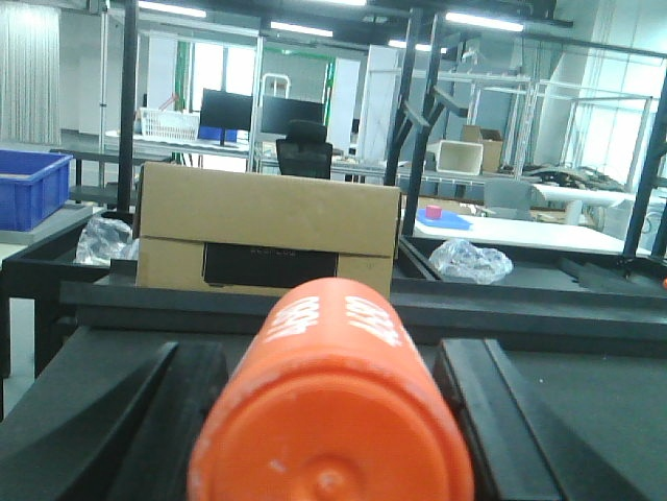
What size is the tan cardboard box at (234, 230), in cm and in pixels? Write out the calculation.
Real size ≈ 44.8 cm
Edges: (141, 224), (395, 242)
Apparent size = √((395 - 141)² + (242 - 224)²) = 255 px
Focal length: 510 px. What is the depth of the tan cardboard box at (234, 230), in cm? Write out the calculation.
Depth = focal length × real size / apparent size = 510 × 44.8 / 255 = 89.6 cm
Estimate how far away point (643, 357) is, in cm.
103.9
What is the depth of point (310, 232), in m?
0.923
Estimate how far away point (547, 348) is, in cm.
100.6
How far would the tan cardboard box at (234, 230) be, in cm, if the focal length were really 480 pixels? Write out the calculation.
Depth = focal length × real size / apparent size = 480 × 44.8 / 255 = 84.3 cm
